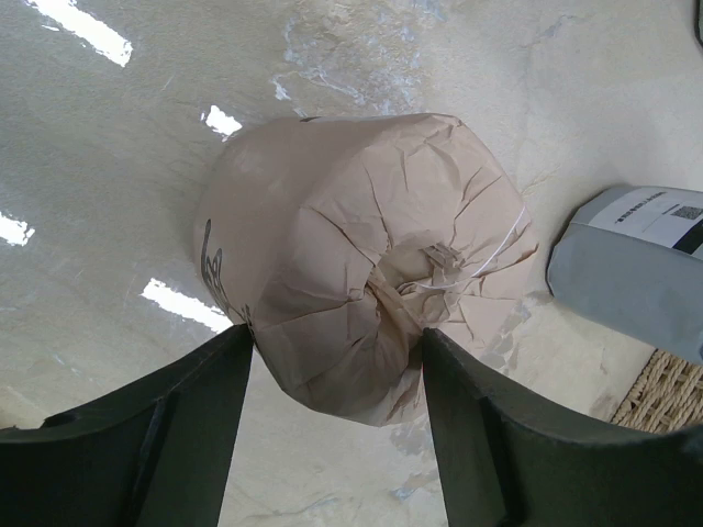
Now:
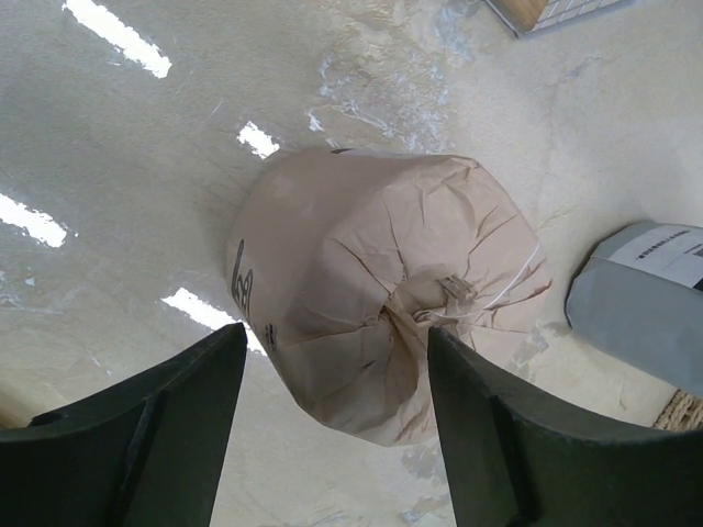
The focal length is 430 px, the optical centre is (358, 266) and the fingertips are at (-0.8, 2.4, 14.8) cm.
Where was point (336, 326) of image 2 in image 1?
[319, 303]
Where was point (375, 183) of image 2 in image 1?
[352, 146]
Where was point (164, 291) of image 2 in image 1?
[128, 280]
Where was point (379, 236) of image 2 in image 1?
[360, 203]
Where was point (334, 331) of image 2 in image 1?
[317, 308]
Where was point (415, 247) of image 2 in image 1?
[399, 213]
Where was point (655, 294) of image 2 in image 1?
[635, 257]
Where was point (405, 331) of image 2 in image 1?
[391, 304]
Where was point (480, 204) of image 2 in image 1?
[465, 165]
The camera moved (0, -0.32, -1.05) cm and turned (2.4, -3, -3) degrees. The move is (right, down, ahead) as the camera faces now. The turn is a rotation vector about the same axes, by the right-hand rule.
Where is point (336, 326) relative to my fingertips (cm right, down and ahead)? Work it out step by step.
In image 1: (319, 303)
Lens distortion: small
With the camera's turn undone = (319, 303) rotated by (-2.4, 3, 3) degrees = (339, 320)
Disparity in y = 320 − 326 = -6 px, too small to triangulate
Depth by eye ≈ 13.1 cm
Right of the camera = (x − centre x) × depth ÷ focal length = (336 − 358) × 13.1 ÷ 430 = -0.7 cm
Down from the camera = (y − centre y) × depth ÷ focal length = (326 − 266) × 13.1 ÷ 430 = 1.8 cm
From the fingertips = (right, down, depth) − fingertips = (-0.7, 1.8, 13.1) − (-0.8, 2.4, 14.8) = (0.1, -0.6, -1.7) cm
Between the fingers? maybe
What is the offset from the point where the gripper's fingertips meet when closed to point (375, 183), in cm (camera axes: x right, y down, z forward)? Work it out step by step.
In image 1: (352, 146)
Lens distortion: small
With the camera's turn undone = (352, 146) rotated by (-2.4, 3, 3) degrees = (380, 166)
Disparity in y = 166 − 183 = -17 px
Pixels from centre = 166 − 266 = -100 px
Depth = (focal length × move down − pixels from centre × move ahead) ÷ disparity = (430 × (-0.32) − (-100) × (-1.05)) ÷ (-17) = (-137.6 − 105) ÷ (-17) = -242.6 ÷ (-17) = 14.3 cm
Right of the camera = (x − centre x) × depth ÷ focal length = (375 − 358) × 14.3 ÷ 430 = 0.6 cm
Down from the camera = (y − centre y) × depth ÷ focal length = (183 − 266) × 14.3 ÷ 430 = -2.8 cm
From the fingertips = (right, down, depth) − fingertips = (0.6, -2.8, 14.3) − (-0.8, 2.4, 14.8) = (1.4, -5.2, -0.5) cm
Between the fingers? no
